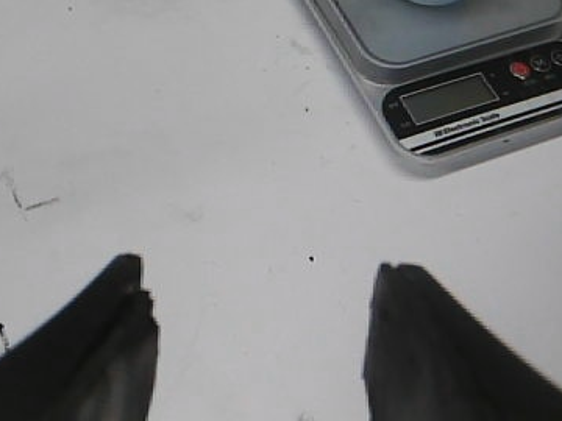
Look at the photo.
Prompt: Please report the distance between the lens and point [498, 25].
Response: Roughly 43.9 cm

Prompt: If you measured straight from point [350, 375] to point [19, 403] with a ruler, what would you get?
Response: Roughly 30.1 cm

Prompt: Find which of point [114, 328] and point [52, 114] lies farther from the camera.
Response: Point [52, 114]

Prompt: how much further is point [289, 72] than point [350, 375] from the cam
Response: Roughly 8.9 cm

Prompt: So how far away from us is point [253, 111] in this picture?
Response: Roughly 44.0 cm

Prompt: Where along the depth axis is point [19, 403], counting from the camera?
Response: Roughly 7.7 cm

